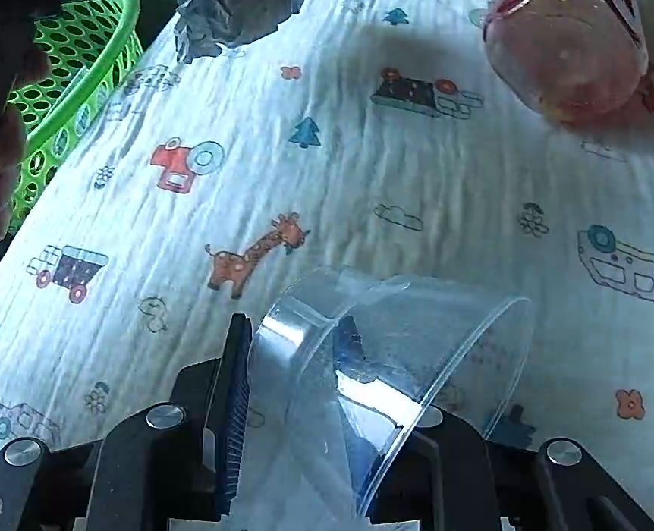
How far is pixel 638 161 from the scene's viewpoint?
18.0 cm

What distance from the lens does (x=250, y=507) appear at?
0.511 feet

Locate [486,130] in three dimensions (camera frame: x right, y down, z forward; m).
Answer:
(0.076, -0.061, 0.203)

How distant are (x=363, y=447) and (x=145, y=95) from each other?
0.856 feet

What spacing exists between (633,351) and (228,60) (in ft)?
0.872

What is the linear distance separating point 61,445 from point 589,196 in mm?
259

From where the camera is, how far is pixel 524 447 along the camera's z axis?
146mm

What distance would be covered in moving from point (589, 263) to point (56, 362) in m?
0.243

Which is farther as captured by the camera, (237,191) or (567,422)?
(237,191)

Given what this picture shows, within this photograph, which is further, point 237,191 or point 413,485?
point 237,191

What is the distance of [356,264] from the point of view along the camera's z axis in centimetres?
18.9

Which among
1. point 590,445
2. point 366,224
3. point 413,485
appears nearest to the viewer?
point 413,485

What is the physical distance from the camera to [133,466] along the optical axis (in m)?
0.064

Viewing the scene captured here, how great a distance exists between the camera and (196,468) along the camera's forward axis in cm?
7.2

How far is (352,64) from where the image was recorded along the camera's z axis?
239 mm

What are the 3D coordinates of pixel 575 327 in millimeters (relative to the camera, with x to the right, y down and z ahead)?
(95, 26, 159)

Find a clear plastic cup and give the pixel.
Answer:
(388, 365)

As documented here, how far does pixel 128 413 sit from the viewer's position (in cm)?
18.0
